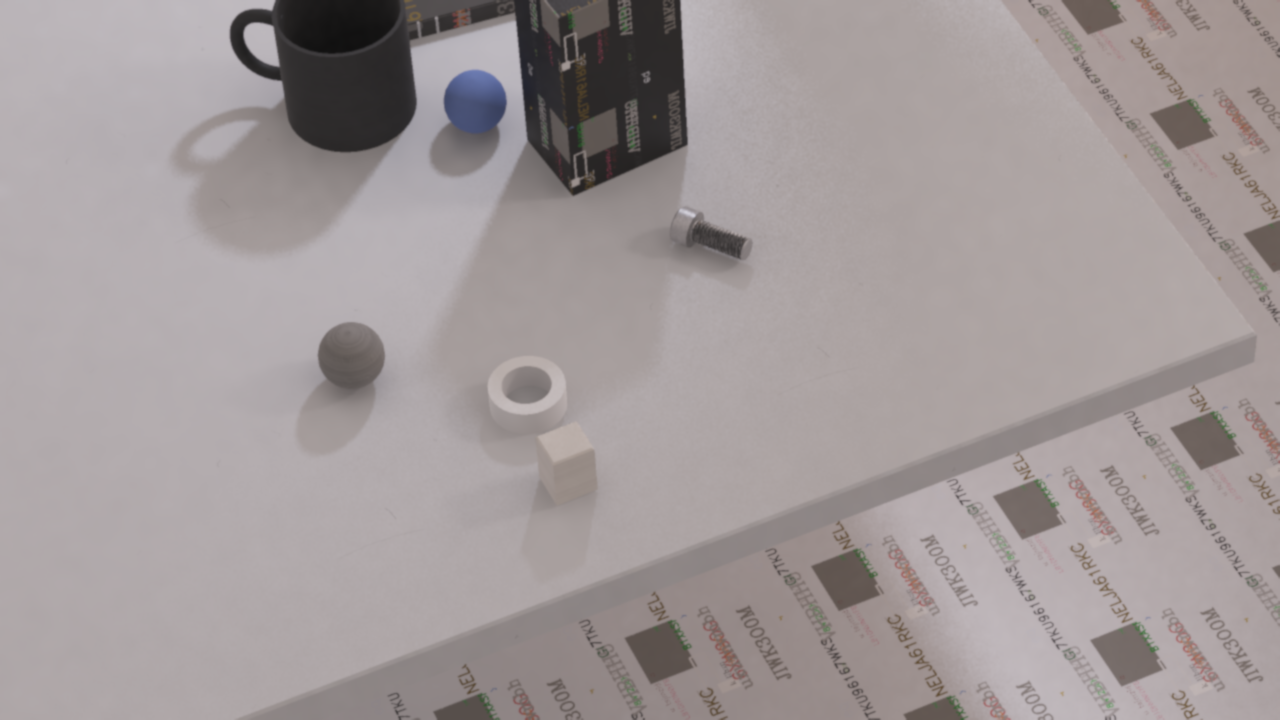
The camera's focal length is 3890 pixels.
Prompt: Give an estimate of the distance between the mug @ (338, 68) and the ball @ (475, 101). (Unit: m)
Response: 0.1 metres

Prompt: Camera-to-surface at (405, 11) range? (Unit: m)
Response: 2.6 metres

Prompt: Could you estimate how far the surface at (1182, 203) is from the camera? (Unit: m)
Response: 3.5 metres

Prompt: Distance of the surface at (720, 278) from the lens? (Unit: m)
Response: 2.5 metres

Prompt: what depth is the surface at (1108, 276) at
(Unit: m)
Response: 2.5 metres

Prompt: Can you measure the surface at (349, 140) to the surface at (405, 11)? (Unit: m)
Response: 0.1 metres

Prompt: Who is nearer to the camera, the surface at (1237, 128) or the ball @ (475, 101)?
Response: The ball @ (475, 101)

